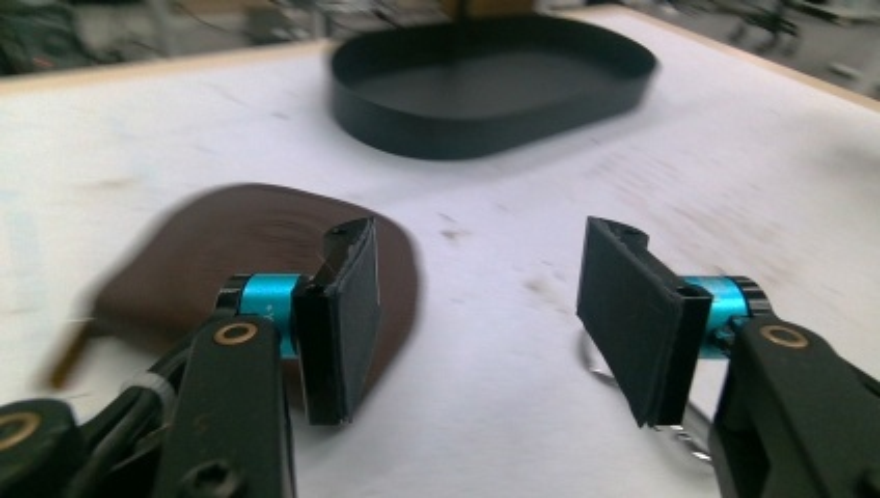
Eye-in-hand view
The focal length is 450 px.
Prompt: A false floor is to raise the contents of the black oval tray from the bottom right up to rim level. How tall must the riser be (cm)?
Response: 2.8

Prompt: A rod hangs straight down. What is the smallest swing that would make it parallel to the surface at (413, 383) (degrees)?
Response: 90

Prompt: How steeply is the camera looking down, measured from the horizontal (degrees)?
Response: 43

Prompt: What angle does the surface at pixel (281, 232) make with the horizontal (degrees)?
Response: 1

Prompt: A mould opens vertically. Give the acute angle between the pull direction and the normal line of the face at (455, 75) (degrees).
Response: 2

